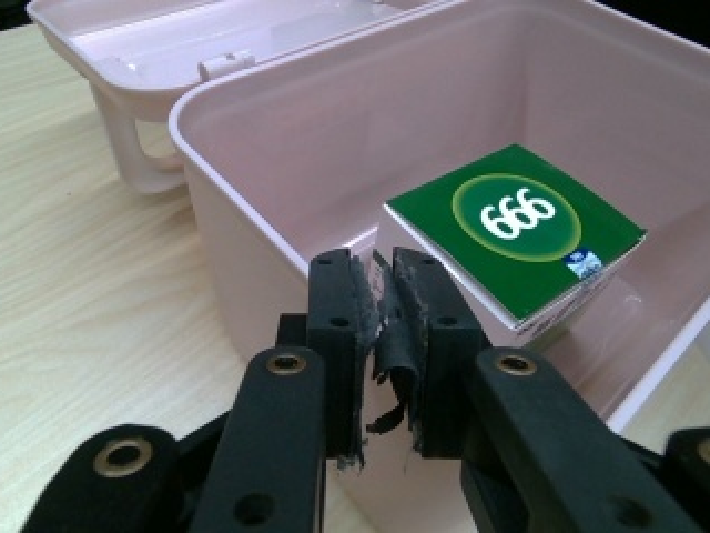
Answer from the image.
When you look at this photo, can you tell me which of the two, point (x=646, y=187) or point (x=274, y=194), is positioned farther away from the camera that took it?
point (x=646, y=187)
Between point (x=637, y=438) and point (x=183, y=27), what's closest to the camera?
point (x=637, y=438)
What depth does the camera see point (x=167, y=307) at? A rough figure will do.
26 centimetres
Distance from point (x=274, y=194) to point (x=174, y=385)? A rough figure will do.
10 centimetres
